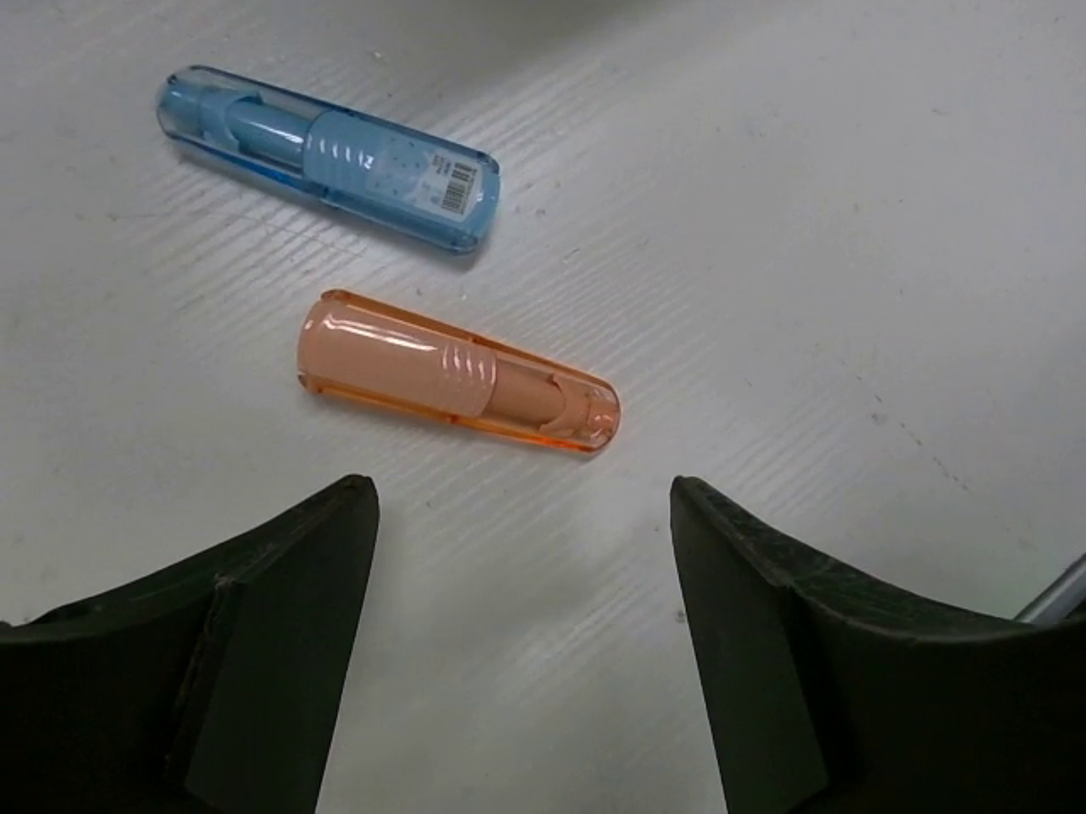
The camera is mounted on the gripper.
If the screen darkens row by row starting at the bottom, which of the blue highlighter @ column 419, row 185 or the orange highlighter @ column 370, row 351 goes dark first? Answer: the orange highlighter
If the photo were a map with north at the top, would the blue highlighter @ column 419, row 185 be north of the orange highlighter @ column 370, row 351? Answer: yes
